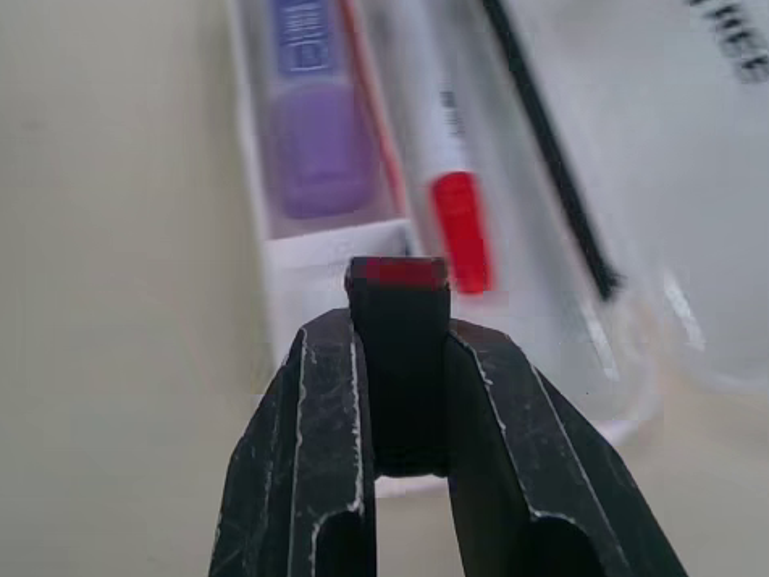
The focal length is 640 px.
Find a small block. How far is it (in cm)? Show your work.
Position in the image: (401, 346)
Edges: (398, 259), (398, 477)
Size in the image = 477 - 259 = 218 px
True size ≈ 3.0 cm
Depth = focal length * true size / size in the image = 640 * 3.0 / 218 = 8.8 cm
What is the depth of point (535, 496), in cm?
6.0
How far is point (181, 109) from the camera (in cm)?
19.7
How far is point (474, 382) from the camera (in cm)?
7.5
